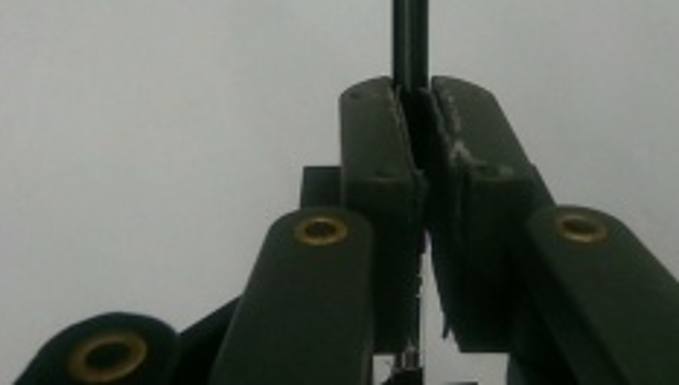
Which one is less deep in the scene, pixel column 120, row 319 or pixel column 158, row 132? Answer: Pixel column 120, row 319.
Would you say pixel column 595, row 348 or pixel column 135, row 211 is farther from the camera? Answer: Pixel column 135, row 211.
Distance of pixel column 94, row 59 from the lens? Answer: 20.8 cm.
